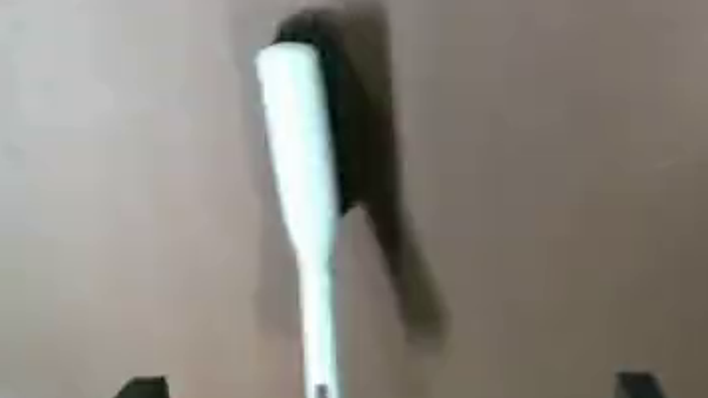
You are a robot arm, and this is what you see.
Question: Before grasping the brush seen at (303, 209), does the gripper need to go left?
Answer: yep

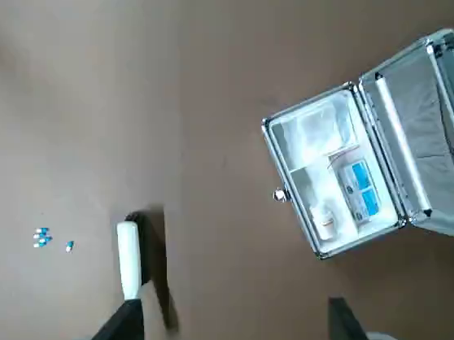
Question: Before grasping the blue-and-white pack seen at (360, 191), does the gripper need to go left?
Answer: nope

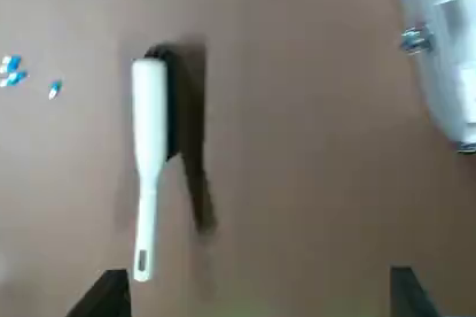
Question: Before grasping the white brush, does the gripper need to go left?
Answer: yep

